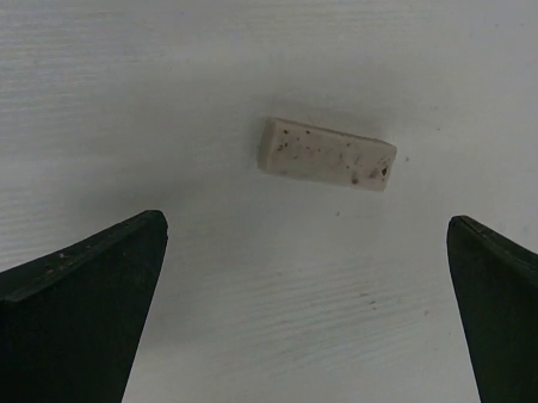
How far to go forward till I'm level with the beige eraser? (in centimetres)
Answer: 3.6 centimetres.
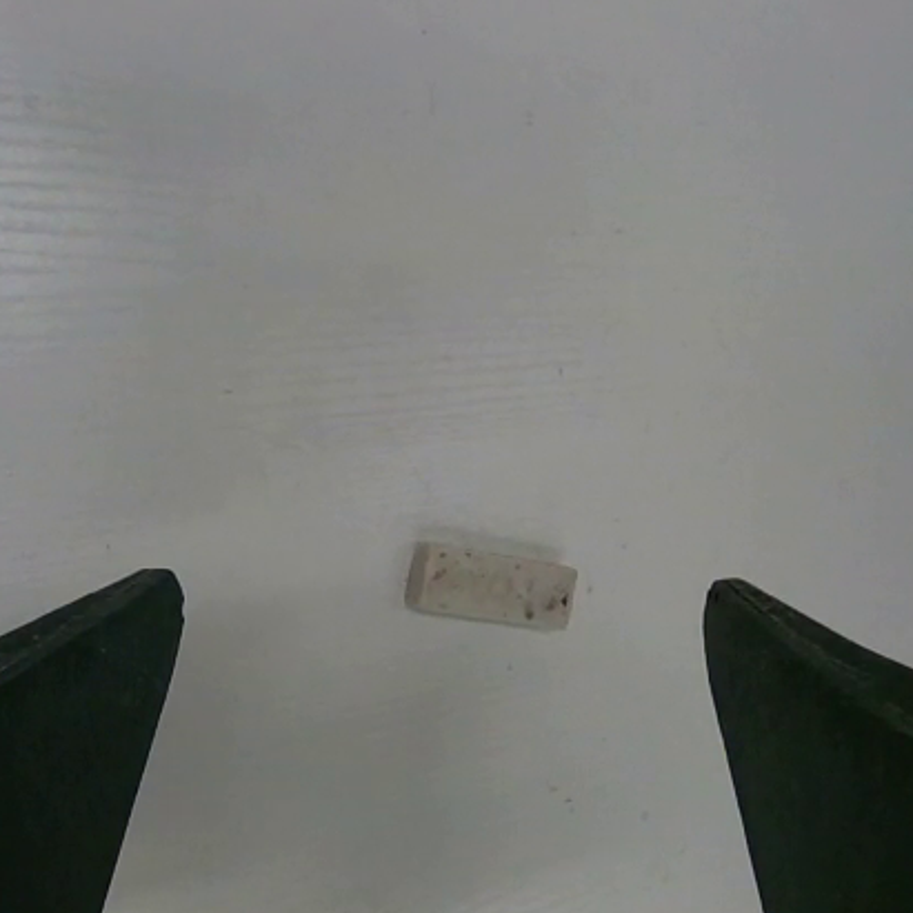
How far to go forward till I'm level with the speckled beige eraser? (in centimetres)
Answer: 6.5 centimetres.
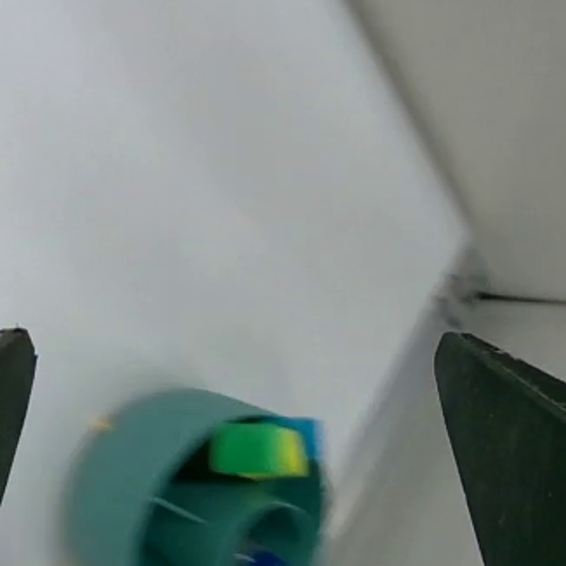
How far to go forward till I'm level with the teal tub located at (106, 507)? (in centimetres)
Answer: 6.0 centimetres.
